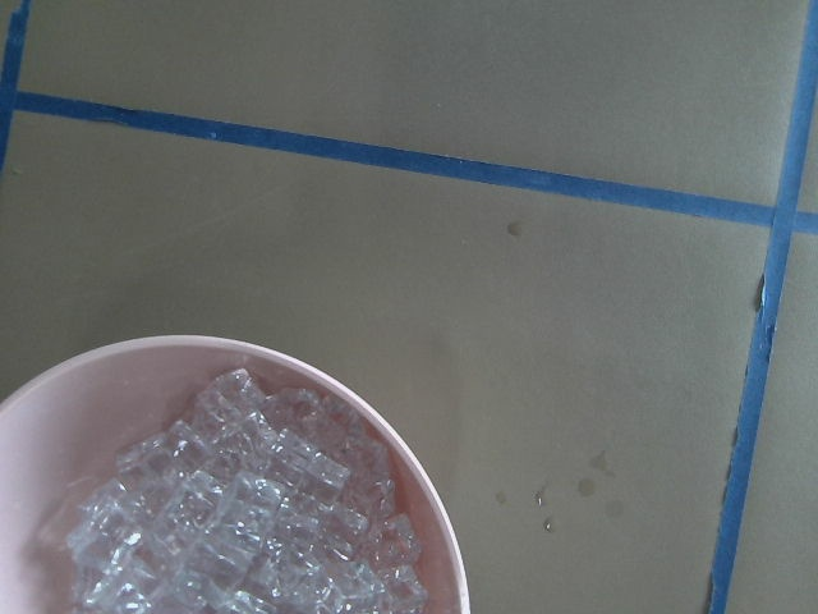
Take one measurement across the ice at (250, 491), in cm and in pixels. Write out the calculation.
Real span ~ 13.7 cm
Opposite edges: (95, 491), (394, 491)
Apparent span = 394 - 95 = 299 px
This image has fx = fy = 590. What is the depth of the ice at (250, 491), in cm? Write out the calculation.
Distance = focal length * real span / apparent span = 590 * 13.7 / 299 = 27.0 cm
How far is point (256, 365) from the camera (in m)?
0.245
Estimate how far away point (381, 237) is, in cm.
30.1
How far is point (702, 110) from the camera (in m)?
0.293
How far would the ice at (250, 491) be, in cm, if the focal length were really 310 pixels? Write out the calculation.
Distance = focal length * real span / apparent span = 310 * 13.7 / 299 = 14.2 cm
